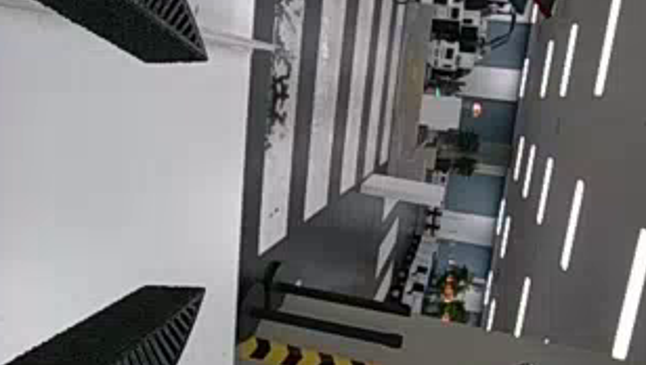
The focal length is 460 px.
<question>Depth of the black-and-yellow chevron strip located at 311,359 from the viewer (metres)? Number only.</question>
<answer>2.51</answer>
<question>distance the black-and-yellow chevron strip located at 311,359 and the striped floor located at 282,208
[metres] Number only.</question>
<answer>0.92</answer>
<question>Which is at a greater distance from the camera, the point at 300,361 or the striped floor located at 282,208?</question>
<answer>striped floor located at 282,208</answer>
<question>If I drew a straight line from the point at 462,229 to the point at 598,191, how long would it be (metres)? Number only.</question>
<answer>9.31</answer>
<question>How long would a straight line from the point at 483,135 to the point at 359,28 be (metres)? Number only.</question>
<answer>10.67</answer>
